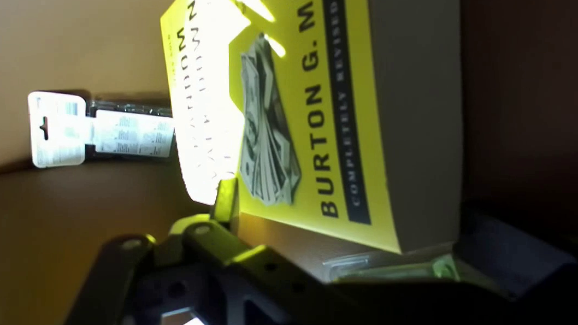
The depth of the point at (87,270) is 39.2 cm.
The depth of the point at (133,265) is 9.8 cm.
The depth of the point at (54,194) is 45.9 cm.
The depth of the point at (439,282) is 10.0 cm.
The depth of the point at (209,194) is 25.5 cm.
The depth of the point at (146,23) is 44.0 cm.
